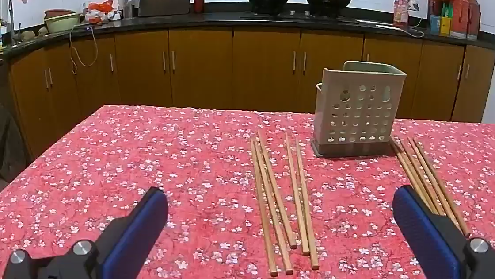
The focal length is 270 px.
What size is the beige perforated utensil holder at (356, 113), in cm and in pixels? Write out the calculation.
Actual size ~ 16.0 cm
Edge pixels: (354, 157), (362, 61)
Size in the image = sqrt((362 - 354)**2 + (157 - 61)**2) = 96 px
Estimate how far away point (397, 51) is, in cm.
154.1
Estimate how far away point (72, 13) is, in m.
1.580
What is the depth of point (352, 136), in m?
0.422
